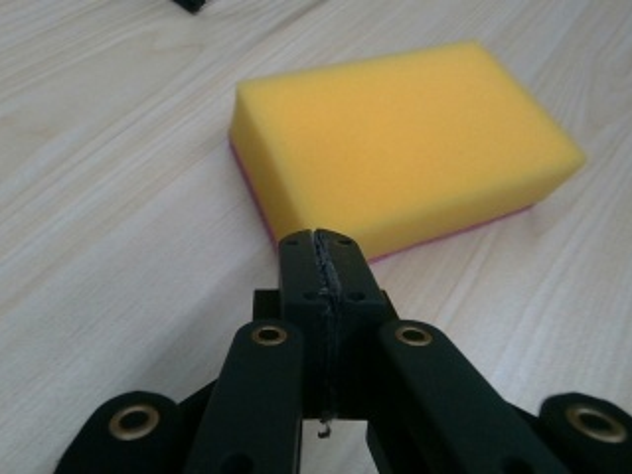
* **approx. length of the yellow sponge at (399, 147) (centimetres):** 12
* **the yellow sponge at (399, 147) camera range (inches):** 6
